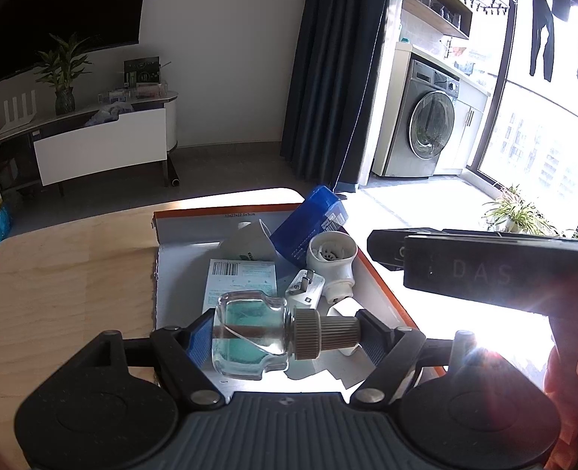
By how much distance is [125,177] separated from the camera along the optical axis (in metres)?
1.282

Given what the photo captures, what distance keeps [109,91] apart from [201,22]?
23.20 inches

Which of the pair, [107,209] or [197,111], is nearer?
[107,209]

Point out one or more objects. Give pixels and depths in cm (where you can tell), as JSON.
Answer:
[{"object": "light wooden table", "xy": [66, 279], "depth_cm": 25.9}, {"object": "labelled packet", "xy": [240, 281], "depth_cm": 26.0}, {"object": "white charger", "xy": [305, 292], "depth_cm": 23.4}, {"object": "orange-rimmed cardboard box", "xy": [375, 280], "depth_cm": 27.4}, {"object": "clear glass bottle", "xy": [253, 333]}, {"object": "blue case", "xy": [312, 223], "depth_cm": 29.5}]

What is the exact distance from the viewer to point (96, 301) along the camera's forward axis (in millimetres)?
245

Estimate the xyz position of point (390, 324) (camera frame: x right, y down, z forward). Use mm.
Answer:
(98, 85, 245)

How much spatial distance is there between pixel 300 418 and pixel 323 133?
1379 mm

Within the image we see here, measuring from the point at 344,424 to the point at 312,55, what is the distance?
1515 mm

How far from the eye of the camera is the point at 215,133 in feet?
5.036

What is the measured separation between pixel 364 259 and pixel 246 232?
0.129 meters

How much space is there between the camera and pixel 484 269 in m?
0.063

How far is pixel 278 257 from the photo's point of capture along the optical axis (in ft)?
0.967

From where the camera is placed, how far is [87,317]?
0.742 ft

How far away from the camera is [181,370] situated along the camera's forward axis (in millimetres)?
69

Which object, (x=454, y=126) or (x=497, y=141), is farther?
(x=497, y=141)

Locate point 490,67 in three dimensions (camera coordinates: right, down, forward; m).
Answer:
(1.799, -1.545, 1.674)

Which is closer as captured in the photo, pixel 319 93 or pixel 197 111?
pixel 319 93

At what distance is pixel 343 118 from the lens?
1.142 m
